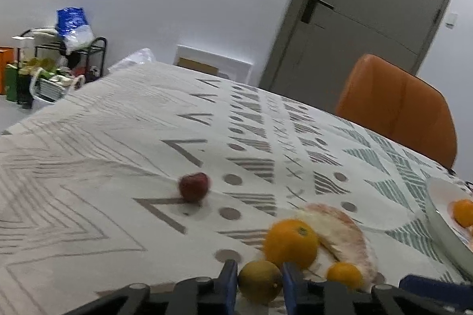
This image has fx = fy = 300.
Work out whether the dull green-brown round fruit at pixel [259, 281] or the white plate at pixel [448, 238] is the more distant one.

I think the white plate.

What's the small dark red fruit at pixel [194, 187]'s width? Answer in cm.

Maybe 2.4cm.

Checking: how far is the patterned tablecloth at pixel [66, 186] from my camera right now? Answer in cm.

Maybe 18.8cm.

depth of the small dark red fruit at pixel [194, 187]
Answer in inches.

The depth is 8.7in.

